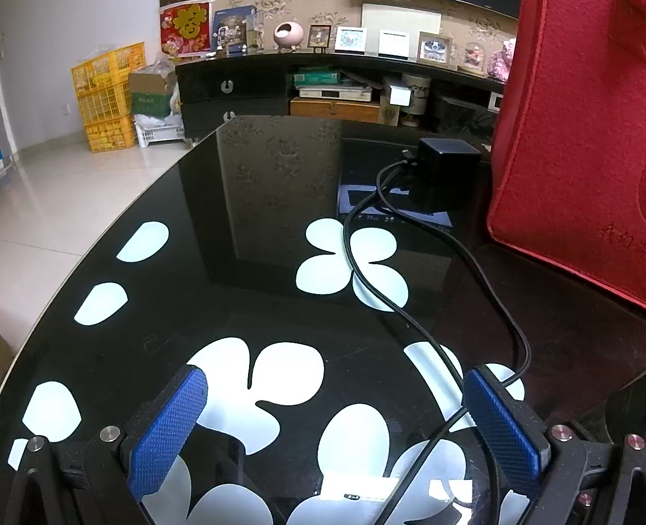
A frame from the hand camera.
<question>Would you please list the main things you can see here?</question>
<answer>I can see a glossy black table with white flower shapes, a black cable and adapter, a red bag-like item, a dark cabinet with framed pictures, yellow crates and two blue-padded gripper fingers.</answer>
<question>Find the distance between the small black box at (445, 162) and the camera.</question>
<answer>286 mm</answer>
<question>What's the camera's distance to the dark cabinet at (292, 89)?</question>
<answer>1152 mm</answer>
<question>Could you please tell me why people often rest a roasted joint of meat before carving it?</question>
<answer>Resting lets the juices settle back into the meat, so it stays moister when carved.</answer>
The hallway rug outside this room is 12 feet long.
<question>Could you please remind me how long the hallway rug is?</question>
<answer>The hallway rug is 12 feet long.</answer>
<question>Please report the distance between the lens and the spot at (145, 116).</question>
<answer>1335 mm</answer>
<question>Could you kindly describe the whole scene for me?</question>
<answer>This is an indoor room seen from just above a shiny black table decorated with white flower and petal shapes. A black cable loops across the table beside a large red item, and gripper fingers with blue pads reach in from the bottom. Behind it are a dark cabinet topped with frames and ornaments, and yellow plastic crates standing on a pale tiled floor.</answer>
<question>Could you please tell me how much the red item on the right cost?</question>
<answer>Sorry, the photo can't show that.</answer>
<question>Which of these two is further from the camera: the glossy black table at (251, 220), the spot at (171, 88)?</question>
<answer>the spot at (171, 88)</answer>
